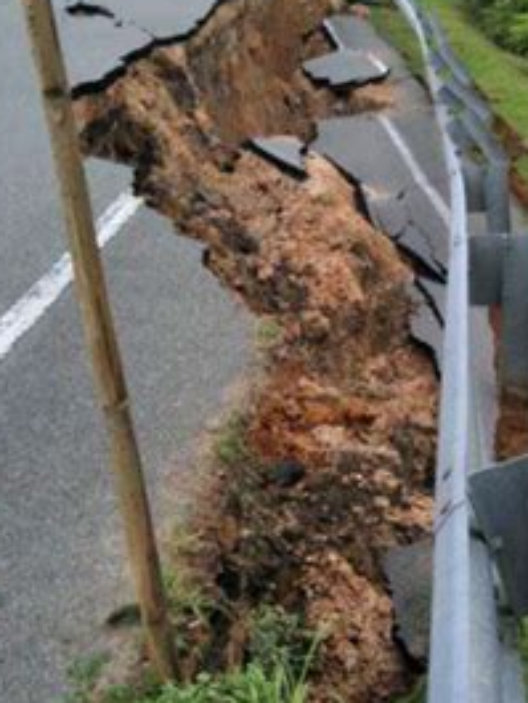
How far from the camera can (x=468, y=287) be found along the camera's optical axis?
3858mm

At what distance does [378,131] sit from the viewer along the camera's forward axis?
9.64 metres

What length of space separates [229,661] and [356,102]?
831 centimetres

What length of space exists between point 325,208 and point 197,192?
2.38 feet

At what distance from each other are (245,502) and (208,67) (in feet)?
23.2

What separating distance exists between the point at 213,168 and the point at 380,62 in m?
4.56

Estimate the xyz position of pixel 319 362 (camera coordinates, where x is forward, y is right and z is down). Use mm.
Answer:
(5338, 232, 43)

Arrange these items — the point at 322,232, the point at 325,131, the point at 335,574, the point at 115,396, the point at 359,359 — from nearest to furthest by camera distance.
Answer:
the point at 115,396 → the point at 335,574 → the point at 359,359 → the point at 322,232 → the point at 325,131

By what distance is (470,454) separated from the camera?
2.67 metres

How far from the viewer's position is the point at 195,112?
30.0 ft

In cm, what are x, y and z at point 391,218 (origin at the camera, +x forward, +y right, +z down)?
(766, 76, -79)

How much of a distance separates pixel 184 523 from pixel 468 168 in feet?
6.29

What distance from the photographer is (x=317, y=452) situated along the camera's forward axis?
435cm

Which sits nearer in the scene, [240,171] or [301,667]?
[301,667]

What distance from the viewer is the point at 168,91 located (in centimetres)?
909

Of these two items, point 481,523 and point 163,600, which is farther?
point 163,600

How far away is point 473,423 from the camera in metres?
2.92

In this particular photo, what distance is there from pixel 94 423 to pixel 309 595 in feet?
4.34

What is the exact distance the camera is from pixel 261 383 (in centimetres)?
480

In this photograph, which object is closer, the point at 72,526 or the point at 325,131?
the point at 72,526

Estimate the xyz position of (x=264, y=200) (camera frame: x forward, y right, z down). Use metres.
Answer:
(7.54, 0.00, -0.88)

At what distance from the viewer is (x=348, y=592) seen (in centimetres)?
337

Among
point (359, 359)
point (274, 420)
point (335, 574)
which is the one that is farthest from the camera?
point (359, 359)
